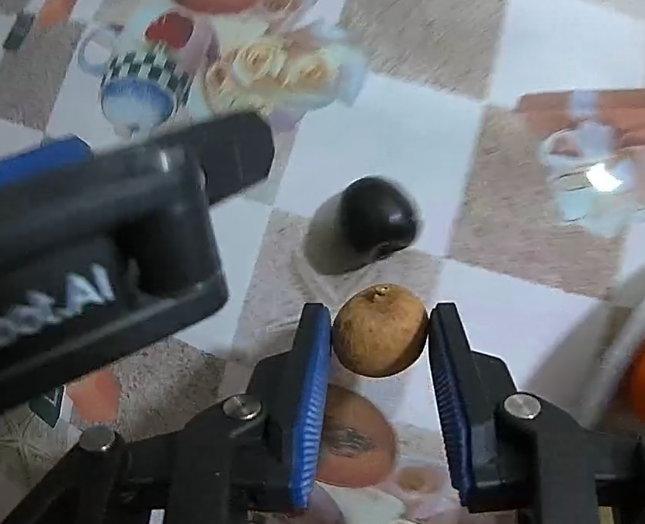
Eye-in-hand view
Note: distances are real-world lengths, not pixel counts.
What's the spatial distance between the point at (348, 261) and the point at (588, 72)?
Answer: 12.3 centimetres
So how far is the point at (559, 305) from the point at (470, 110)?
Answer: 8.1 centimetres
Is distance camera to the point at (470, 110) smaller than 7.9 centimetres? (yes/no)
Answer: No
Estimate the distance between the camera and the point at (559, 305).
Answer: 15.8 centimetres
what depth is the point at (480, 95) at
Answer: 16.7 centimetres
